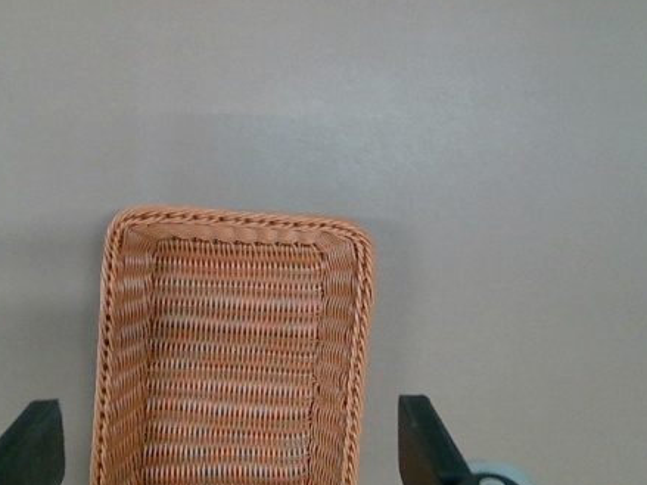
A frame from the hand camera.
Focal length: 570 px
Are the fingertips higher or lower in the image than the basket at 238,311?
In the image, the fingertips appear lower than the basket at 238,311.
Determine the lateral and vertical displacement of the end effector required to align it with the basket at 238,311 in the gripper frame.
Move the gripper 1.6 centimetres to the left and 9.9 centimetres down.
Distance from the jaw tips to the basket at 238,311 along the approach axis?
Something like 40.0 centimetres.
